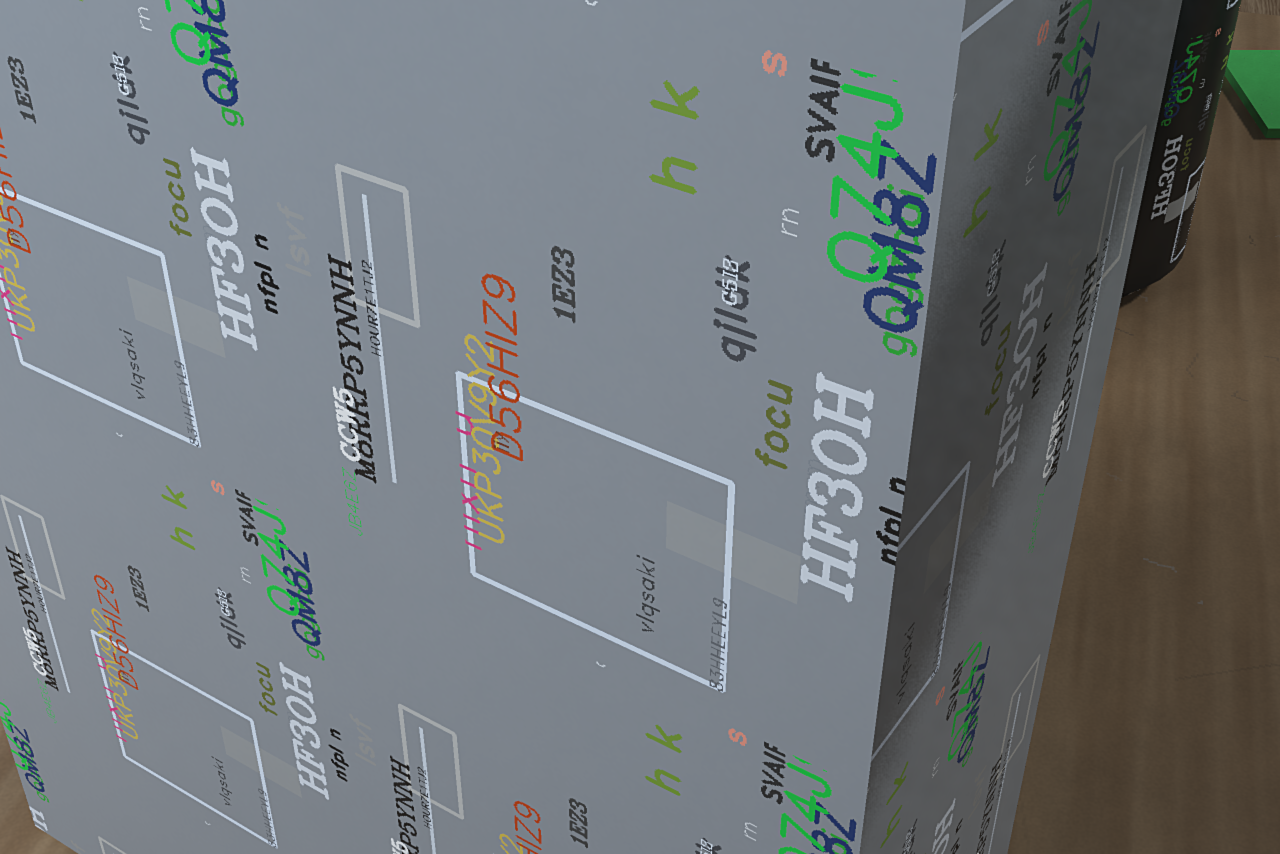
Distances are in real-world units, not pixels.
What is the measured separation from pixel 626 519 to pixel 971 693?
5.4cm

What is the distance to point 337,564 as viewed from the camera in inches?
8.31

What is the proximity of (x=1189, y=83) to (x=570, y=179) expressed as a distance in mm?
318

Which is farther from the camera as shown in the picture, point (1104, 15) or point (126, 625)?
point (126, 625)

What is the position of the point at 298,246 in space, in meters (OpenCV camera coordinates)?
(-0.038, -0.020, 0.183)

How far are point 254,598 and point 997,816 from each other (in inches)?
4.33

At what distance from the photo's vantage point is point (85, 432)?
0.756ft

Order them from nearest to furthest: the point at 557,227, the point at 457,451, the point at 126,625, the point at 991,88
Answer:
the point at 991,88 → the point at 557,227 → the point at 457,451 → the point at 126,625

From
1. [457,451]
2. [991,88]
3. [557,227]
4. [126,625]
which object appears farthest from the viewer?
[126,625]

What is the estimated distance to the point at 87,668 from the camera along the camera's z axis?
268mm

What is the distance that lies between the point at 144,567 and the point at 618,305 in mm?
111

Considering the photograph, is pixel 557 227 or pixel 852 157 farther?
pixel 557 227

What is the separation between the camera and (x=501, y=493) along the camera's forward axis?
0.185m

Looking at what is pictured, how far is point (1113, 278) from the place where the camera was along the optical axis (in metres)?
0.191

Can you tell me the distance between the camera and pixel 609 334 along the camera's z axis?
16.3cm

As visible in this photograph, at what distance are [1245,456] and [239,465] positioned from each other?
11.17 inches

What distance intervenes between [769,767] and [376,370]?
0.203 ft

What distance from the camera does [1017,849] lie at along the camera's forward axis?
314 mm

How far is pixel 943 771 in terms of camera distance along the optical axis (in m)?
0.202

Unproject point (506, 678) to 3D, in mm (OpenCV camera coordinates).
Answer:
(-16, 31, 203)

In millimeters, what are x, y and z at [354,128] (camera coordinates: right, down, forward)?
(-29, -30, 168)

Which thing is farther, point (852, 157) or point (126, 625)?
point (126, 625)

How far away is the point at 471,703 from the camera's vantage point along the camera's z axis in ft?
0.688
